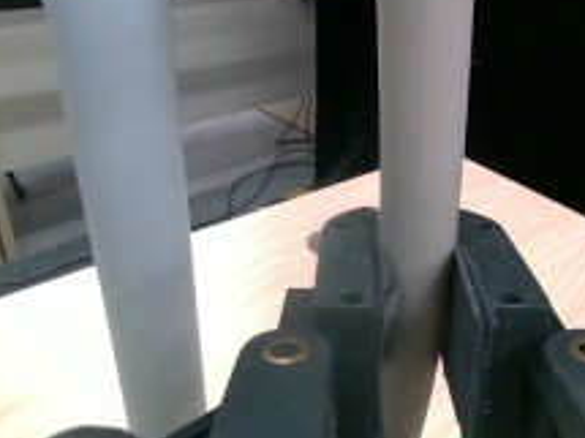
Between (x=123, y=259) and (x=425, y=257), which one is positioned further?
(x=123, y=259)

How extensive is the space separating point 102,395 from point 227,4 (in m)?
1.372

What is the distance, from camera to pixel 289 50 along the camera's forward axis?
1.790 meters

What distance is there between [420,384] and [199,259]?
420 mm

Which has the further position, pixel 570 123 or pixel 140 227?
pixel 570 123

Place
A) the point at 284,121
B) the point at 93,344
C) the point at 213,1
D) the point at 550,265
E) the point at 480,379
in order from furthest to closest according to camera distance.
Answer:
the point at 284,121
the point at 213,1
the point at 550,265
the point at 93,344
the point at 480,379

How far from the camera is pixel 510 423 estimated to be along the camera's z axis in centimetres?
7.6

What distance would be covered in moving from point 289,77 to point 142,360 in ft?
5.832

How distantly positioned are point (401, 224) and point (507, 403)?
28mm

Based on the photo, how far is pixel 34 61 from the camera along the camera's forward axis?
1329mm

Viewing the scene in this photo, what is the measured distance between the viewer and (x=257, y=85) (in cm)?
176.9

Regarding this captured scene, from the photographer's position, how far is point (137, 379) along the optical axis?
0.128 m

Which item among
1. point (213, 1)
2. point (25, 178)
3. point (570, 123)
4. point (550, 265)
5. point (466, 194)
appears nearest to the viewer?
point (550, 265)

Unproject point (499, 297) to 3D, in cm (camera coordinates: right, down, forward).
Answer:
(2.7, 1.0, 7.5)

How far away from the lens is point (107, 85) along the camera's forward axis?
9.7 centimetres

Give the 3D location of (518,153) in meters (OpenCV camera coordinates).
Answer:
(0.465, -0.134, 1.175)

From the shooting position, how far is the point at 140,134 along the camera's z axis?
4.02 inches

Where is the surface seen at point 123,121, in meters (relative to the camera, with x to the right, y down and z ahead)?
(-0.027, -0.016, 0.100)

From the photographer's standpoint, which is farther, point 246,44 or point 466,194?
point 246,44

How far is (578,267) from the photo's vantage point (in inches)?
20.03

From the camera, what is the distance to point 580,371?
6.4 centimetres

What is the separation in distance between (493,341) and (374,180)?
1.852ft

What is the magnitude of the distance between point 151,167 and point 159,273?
0.022 metres
